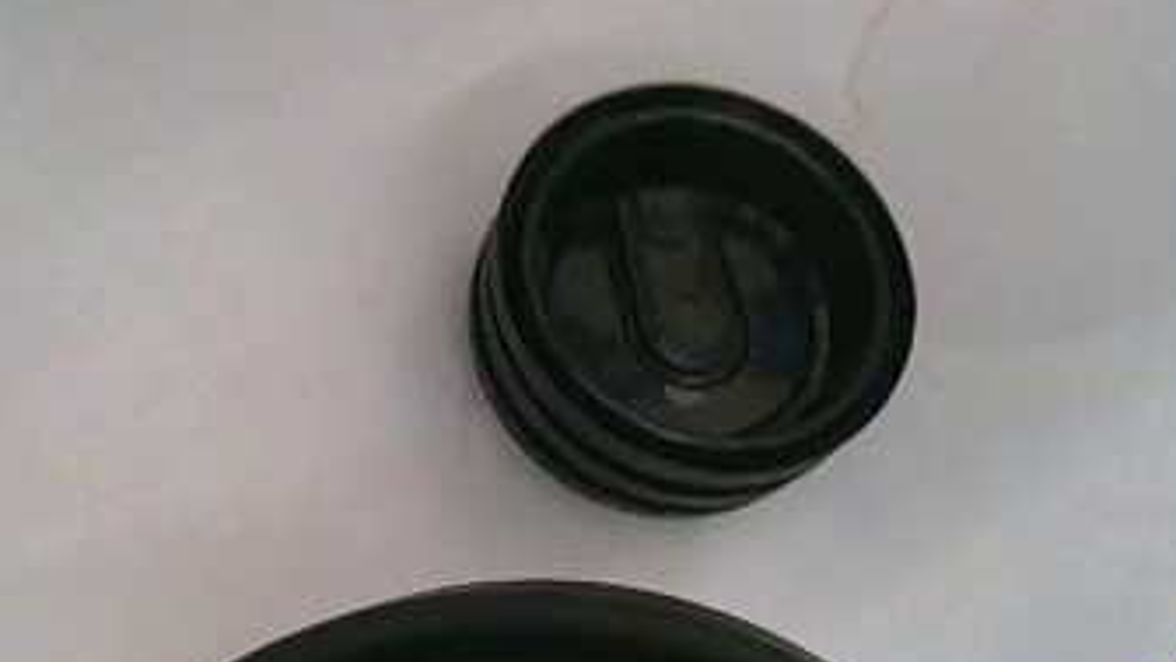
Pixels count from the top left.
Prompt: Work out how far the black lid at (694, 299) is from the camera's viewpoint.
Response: About 29.9 cm

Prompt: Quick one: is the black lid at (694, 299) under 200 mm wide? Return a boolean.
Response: True

